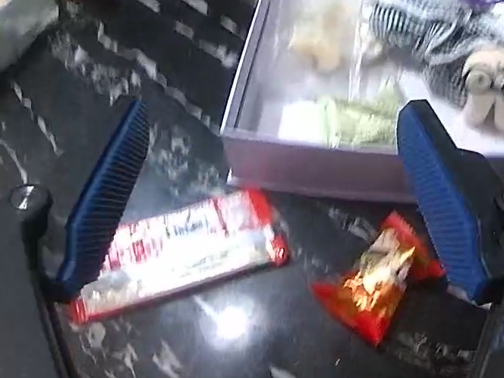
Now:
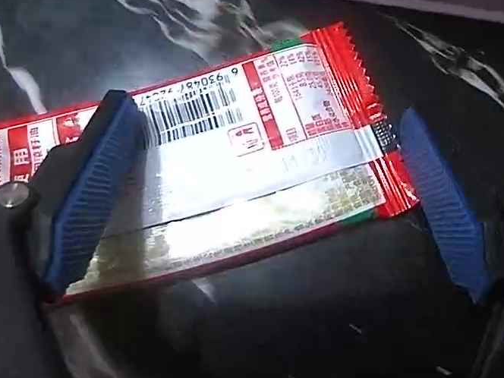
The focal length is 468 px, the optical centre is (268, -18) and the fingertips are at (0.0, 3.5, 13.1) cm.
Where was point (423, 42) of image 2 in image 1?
[329, 211]
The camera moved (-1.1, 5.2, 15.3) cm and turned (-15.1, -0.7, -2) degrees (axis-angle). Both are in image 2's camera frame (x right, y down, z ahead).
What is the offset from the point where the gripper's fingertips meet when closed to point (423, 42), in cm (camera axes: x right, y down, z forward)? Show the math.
Same point in image 1: (329, 211)
Lens distortion: large, but it mostly cancels out here
With the camera's turn undone = (329, 211) rotated by (15.1, 0.7, 2) degrees = (324, 75)
Shift in x = 324 − 423 = -99 px
Pixels from centre = 324 − 268 = 56 px
Depth = (focal length × move right − pixels from centre × move ahead) / shift = (468 × (-1.1) − 56 × 15.3) / (-99) = (-514.8 − 856.8) / (-99) = -1371.6 / (-99) = 13.9 cm
Right of the camera ≈ 4.8 cm
Down from the camera ≈ 1.8 cm
Offset = (right, down, depth) − fingertips = (4.8, 1.8, 13.9) − (0.0, 3.5, 13.1) = (4.8, -1.7, 0.8) cm
Is that point where the fingertips would close? maybe
